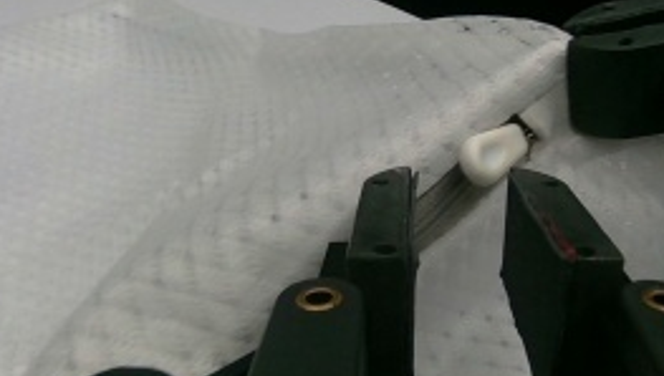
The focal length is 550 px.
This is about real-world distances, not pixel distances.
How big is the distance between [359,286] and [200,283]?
42mm

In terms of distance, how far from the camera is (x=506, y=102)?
0.12m

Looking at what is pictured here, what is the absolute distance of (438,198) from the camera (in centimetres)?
12.0

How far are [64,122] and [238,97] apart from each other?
0.07 meters

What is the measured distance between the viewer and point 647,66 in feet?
0.41

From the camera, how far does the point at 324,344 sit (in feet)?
0.20

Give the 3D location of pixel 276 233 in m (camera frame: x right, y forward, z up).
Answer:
(-0.010, 0.105, -0.008)

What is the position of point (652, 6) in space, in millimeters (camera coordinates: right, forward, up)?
(87, 139, 50)

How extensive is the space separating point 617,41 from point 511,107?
0.112 ft

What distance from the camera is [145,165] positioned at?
22.8 centimetres

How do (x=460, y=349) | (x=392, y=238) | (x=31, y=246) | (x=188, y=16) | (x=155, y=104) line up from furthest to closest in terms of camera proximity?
(x=188, y=16)
(x=155, y=104)
(x=31, y=246)
(x=460, y=349)
(x=392, y=238)

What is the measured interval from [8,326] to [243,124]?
0.355 feet

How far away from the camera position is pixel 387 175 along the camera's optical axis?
10.0cm

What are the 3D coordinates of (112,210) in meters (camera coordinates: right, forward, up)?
(-0.078, 0.211, -0.008)

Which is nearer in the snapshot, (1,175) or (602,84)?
(602,84)

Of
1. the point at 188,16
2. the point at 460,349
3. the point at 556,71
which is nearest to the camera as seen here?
the point at 556,71

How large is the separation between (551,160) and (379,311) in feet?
0.25

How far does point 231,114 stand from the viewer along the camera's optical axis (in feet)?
0.81

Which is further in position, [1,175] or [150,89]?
[150,89]

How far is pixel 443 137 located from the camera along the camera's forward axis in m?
0.11

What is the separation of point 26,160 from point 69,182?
2.3 cm

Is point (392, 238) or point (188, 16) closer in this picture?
point (392, 238)

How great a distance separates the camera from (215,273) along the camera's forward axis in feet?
0.34
